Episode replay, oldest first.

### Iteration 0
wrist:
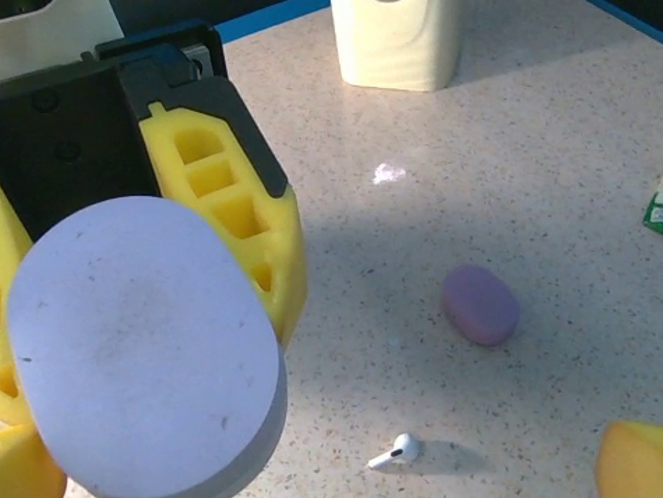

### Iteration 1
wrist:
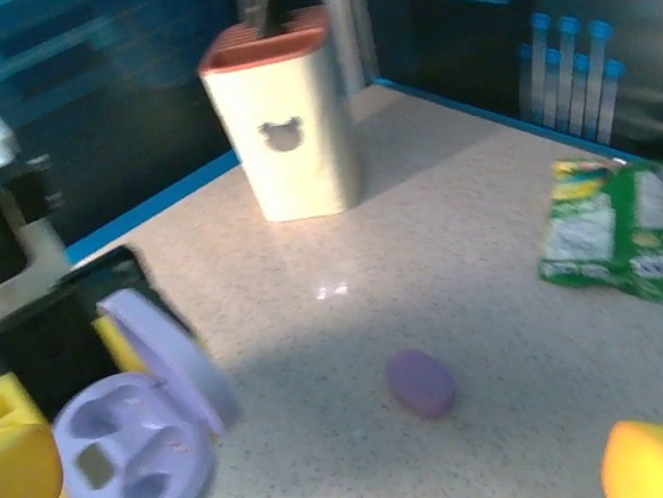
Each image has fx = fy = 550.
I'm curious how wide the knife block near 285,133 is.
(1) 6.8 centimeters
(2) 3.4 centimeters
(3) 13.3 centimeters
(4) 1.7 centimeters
3
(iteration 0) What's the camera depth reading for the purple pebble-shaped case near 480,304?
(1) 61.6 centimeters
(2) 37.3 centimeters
2
